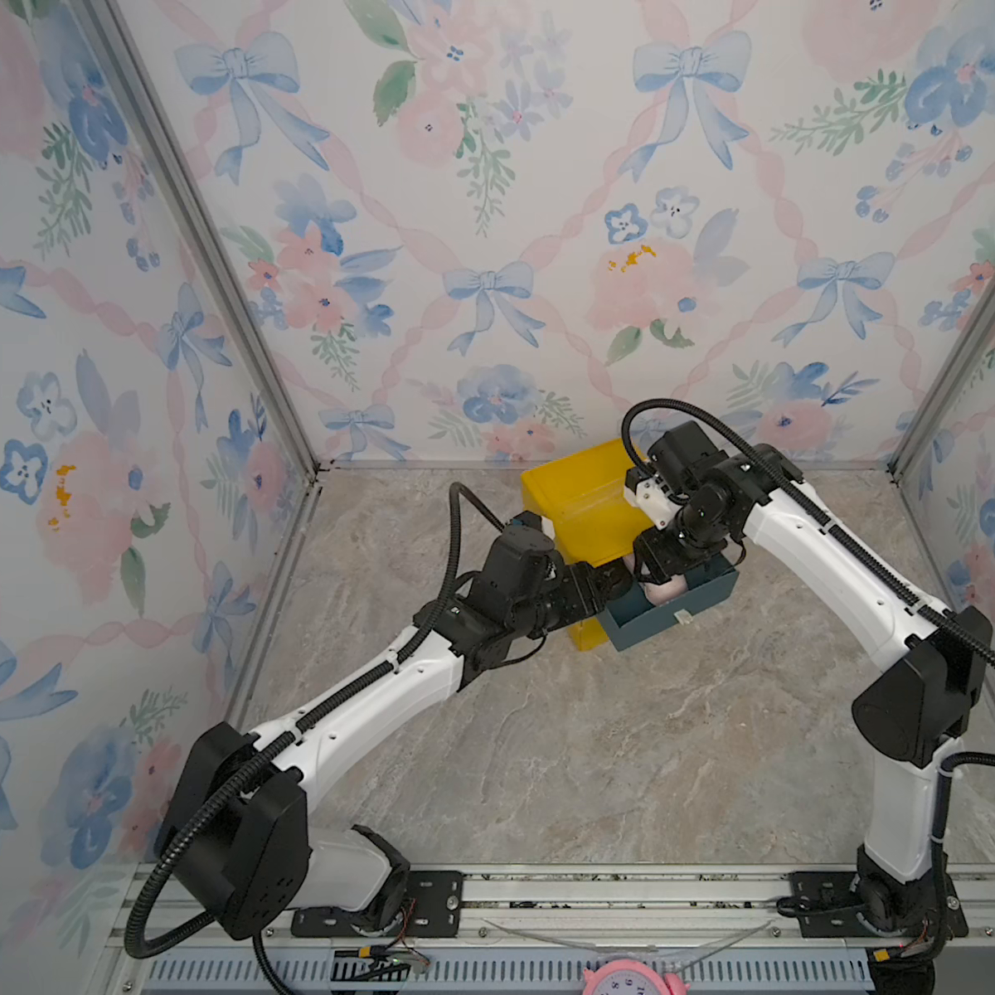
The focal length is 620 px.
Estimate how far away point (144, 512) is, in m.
0.786
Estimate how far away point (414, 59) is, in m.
0.762
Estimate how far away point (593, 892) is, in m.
0.775
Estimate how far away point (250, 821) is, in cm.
41.1
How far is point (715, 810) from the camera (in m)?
0.835
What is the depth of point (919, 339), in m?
1.056
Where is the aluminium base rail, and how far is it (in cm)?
(528, 930), 74.8 cm
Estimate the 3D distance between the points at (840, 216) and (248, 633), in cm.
114.6
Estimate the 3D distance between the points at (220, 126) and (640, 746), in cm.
100.7
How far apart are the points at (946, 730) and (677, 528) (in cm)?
32.3
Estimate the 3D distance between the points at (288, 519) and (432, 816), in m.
0.670
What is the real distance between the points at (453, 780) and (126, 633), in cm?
45.1
